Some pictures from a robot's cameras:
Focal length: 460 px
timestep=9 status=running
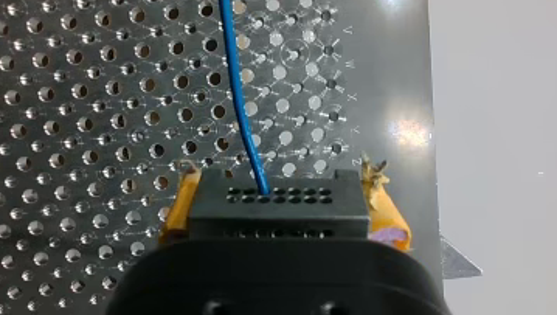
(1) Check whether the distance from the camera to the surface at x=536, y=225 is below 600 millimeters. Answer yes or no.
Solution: Yes
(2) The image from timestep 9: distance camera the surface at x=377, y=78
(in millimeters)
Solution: 286
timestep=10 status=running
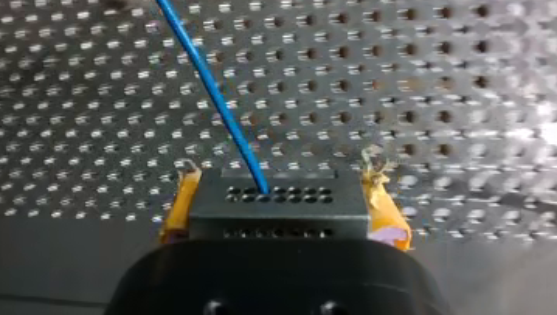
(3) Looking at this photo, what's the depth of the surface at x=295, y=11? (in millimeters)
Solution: 289
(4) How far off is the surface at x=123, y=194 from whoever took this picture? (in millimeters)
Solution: 337
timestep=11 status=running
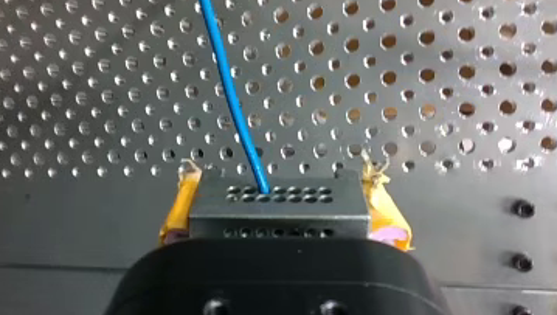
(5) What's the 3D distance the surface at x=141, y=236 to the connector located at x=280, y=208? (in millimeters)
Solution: 233
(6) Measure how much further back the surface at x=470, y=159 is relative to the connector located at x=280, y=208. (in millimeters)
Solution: 146
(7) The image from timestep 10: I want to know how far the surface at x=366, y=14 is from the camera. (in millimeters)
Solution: 282
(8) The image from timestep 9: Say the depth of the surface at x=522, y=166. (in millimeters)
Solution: 302
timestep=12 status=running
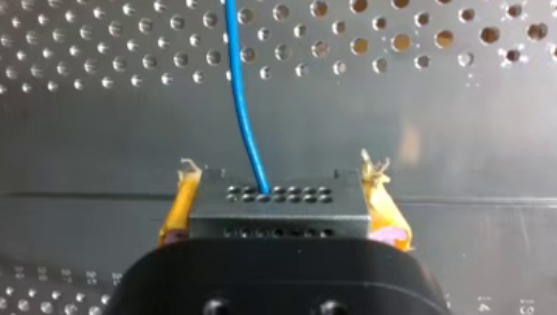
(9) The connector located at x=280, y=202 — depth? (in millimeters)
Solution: 116
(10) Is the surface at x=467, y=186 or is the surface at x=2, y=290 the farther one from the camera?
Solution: surface at x=2, y=290
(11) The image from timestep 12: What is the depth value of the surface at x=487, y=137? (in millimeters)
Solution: 229
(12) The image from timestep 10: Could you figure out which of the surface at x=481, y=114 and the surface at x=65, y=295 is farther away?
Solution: surface at x=65, y=295
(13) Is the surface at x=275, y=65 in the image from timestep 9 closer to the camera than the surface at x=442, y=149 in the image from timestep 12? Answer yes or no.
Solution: No
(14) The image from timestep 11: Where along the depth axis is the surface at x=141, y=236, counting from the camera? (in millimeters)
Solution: 319
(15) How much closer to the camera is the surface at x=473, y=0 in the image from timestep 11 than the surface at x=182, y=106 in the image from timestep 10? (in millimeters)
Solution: 69
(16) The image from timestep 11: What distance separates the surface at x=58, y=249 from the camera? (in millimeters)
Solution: 340
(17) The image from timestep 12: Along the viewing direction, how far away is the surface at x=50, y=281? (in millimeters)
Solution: 325
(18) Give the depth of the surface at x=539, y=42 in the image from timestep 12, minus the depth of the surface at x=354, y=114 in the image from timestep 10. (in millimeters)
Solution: -75
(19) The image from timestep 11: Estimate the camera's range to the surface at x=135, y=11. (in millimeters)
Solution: 299
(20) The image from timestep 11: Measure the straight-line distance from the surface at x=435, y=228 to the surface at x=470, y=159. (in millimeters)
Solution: 44
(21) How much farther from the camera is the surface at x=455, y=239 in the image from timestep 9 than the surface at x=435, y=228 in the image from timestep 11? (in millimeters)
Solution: 40
